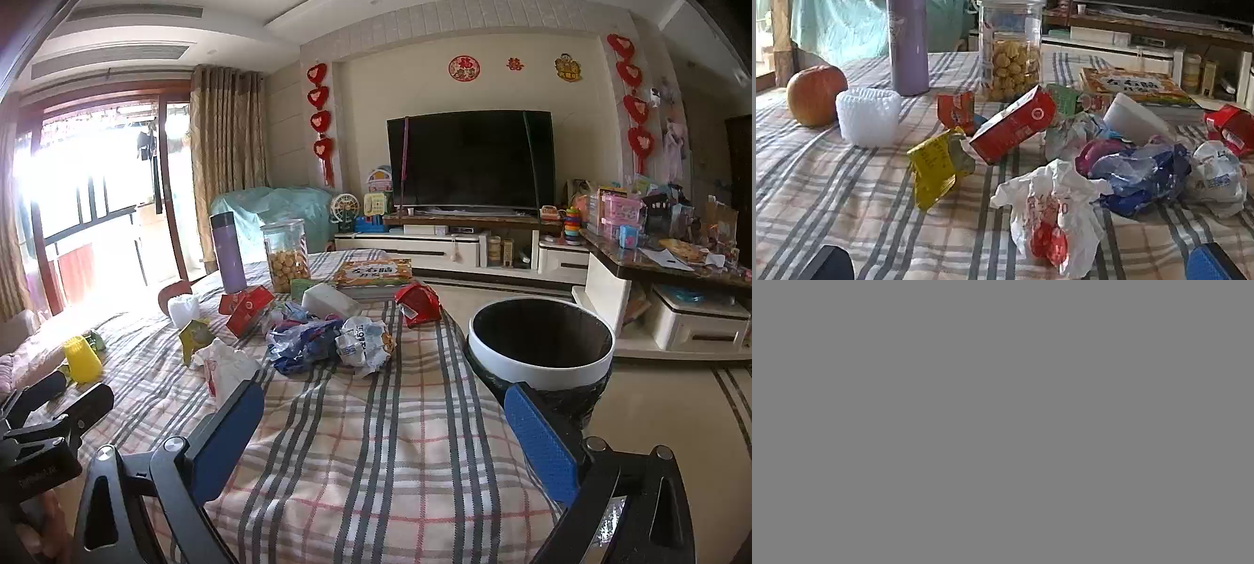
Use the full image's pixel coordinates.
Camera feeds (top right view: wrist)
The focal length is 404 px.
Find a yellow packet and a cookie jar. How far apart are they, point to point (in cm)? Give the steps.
Yellow packet: pixel (938, 166), depth ≈ 33.2 cm
Cookie jar: pixel (1011, 58), depth ≈ 58.0 cm
Difference across the image ≈ 14.7 cm
Depth difference = 58.0 - 33.2 = 24.8 cm
Straight-line distance = √(difference across the image² + depth difference²) = √(14.7² + 24.8²) = 28.8 cm
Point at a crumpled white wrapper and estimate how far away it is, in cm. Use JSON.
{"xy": [1215, 179], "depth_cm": 32.5}
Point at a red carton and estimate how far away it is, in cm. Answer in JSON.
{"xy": [1013, 125], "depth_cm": 39.3}
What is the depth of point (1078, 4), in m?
2.10
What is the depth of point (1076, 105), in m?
0.50
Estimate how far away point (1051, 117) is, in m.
0.39
